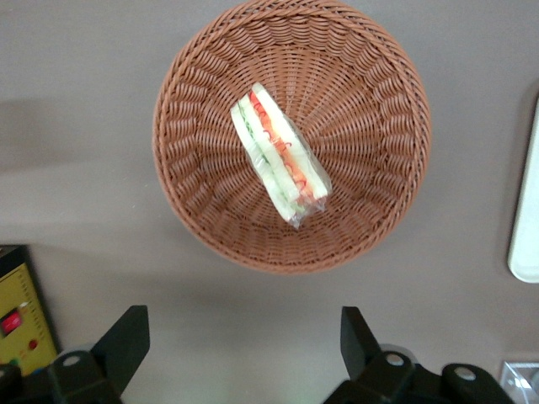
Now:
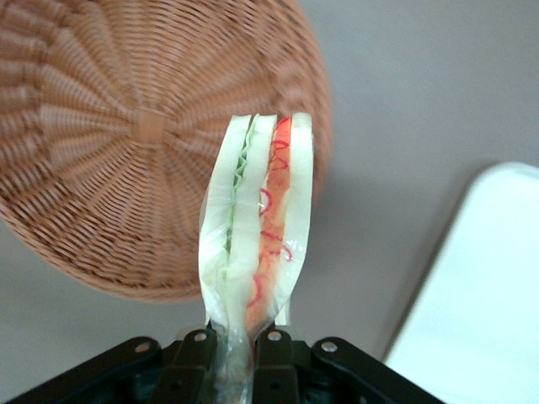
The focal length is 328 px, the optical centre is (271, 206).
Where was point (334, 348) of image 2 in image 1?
on the gripper
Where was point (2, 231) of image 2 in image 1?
[196, 262]
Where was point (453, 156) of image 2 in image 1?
[515, 78]
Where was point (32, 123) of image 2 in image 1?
[202, 178]
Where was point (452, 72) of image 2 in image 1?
[494, 16]
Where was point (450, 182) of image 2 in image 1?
[519, 97]
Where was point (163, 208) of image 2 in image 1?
hidden
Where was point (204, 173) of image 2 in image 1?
[332, 165]
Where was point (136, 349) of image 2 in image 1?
on the gripper
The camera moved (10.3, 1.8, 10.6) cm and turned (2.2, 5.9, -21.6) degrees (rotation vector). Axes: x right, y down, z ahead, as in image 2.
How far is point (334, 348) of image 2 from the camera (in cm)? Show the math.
Same point in image 1: it moves with the camera, so can't triangulate
Depth ≈ 10.7 cm
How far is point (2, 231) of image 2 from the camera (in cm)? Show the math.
Same point in image 1: (196, 262)
Lens distortion: small
Corrected for the turn = (196, 262) rotated by (-2.2, -5.9, 21.6) degrees = (141, 237)
Parallax in x = 141 - 2 = 139 px
Pixels from centre = 141 - 271 = -130 px
Depth = (focal length × move right - pixels from centre × move ahead) / parallax = (328 × 10.3 - (-130) × 10.6) / 139 = (3378.4 - (-1378)) / 139 = 4756.4 / 139 = 34.2 cm
